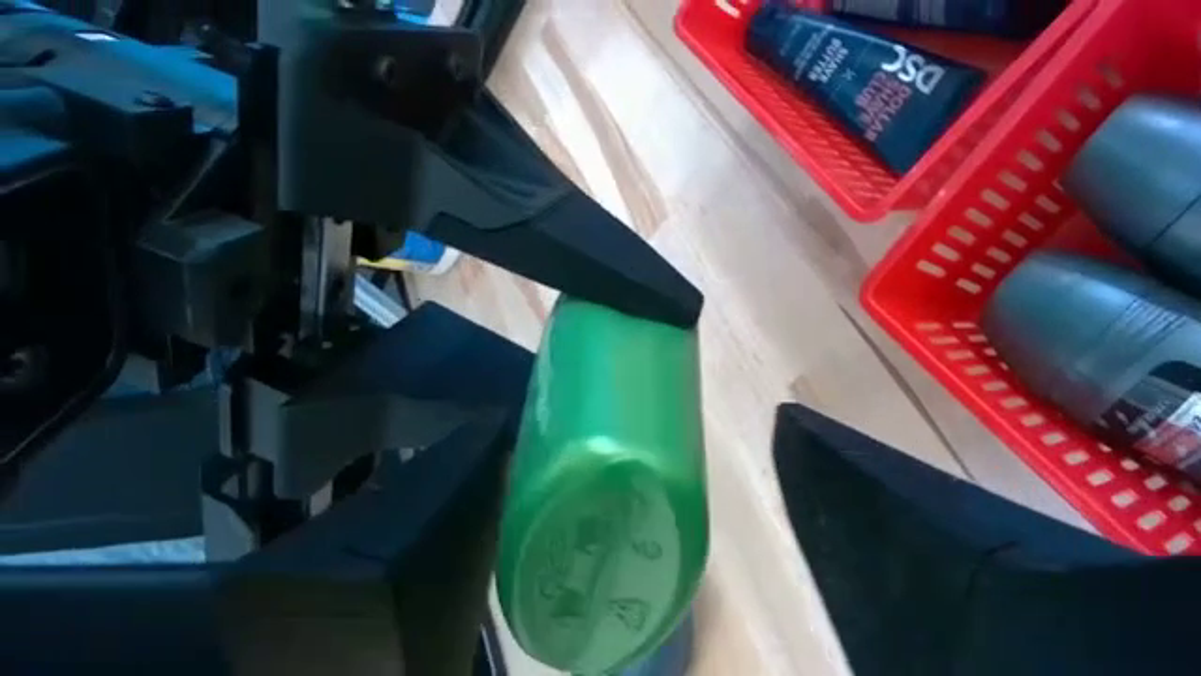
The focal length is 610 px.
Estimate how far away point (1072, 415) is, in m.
0.176
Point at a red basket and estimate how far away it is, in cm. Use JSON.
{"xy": [849, 171], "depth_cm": 23.4}
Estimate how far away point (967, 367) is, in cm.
18.9
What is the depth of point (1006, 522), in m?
0.064
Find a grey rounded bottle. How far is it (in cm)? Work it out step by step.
Position in the image: (1094, 331)
Edge pixels: (1078, 423), (1150, 278)
Apparent span = √((1150 - 1078)² + (423 - 278)²) = 162 px
Real span ≈ 4.3 cm
Depth = focal length · real span / apparent span = 610 · 4.3 / 162 = 16.2 cm
